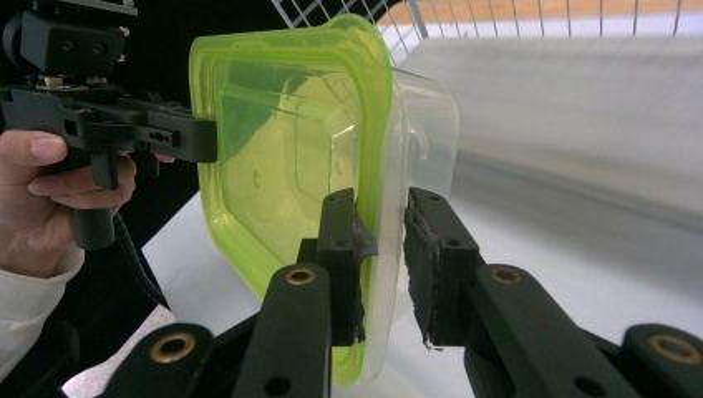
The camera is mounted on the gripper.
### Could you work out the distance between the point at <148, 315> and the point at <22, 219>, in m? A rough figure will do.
1.17 meters

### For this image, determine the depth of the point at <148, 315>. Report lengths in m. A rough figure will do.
1.25 meters

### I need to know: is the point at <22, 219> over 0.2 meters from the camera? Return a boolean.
True

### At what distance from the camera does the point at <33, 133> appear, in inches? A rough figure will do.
8 inches

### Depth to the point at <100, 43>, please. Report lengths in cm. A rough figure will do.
24 centimeters

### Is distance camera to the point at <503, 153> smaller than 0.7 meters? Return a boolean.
True

